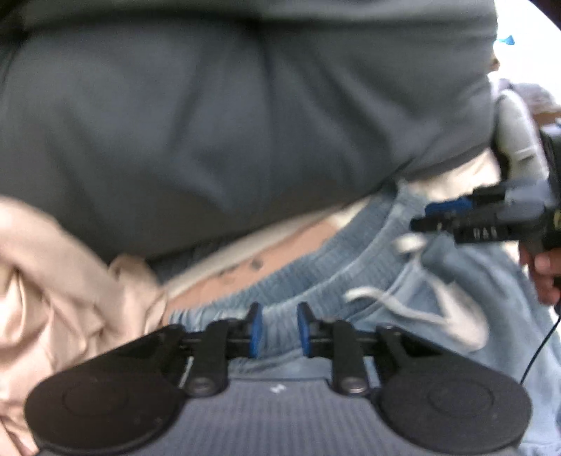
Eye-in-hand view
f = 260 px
Input: Please verify whether the lens is less than 20 inches from the spot at (377, 202). Return JSON.
Output: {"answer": true}
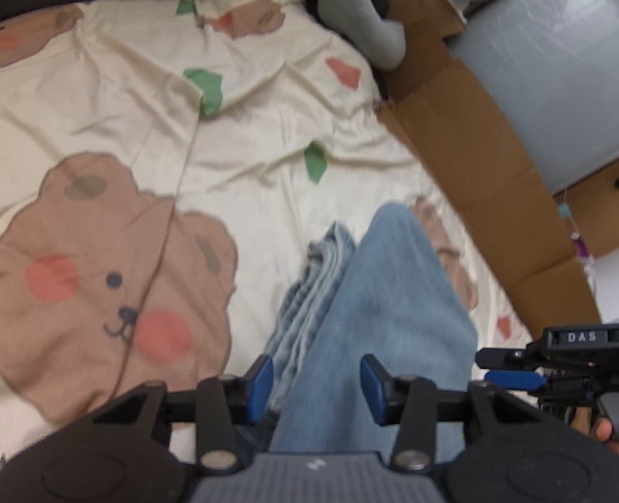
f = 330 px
Input: Please verify whether the lens is less than 10 inches from the spot at (111, 360). Return JSON.
Output: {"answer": true}
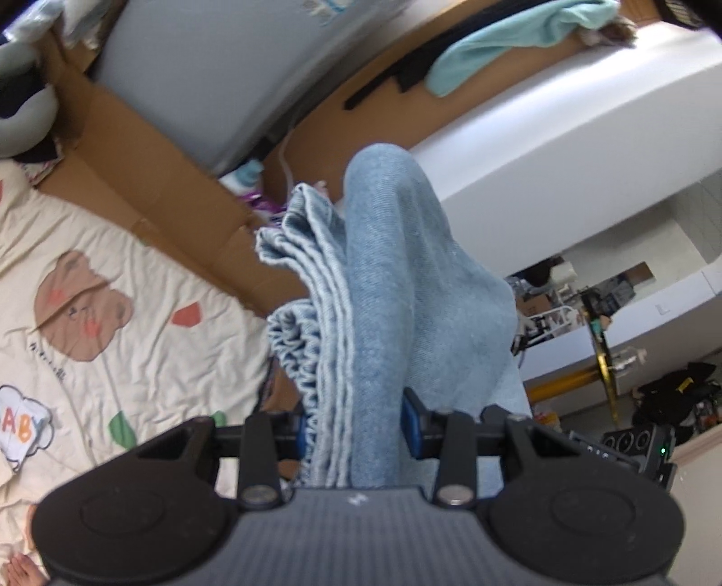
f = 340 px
Input: Please verify whether the lens is less than 200 inches from the spot at (548, 297). Return JSON.
Output: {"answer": true}
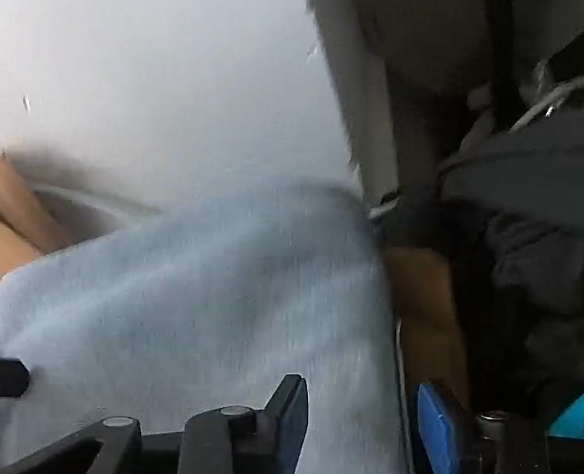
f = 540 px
Input: Please verify whether the lens is less than 20 inches from the spot at (490, 222). Return JSON.
Output: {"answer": true}
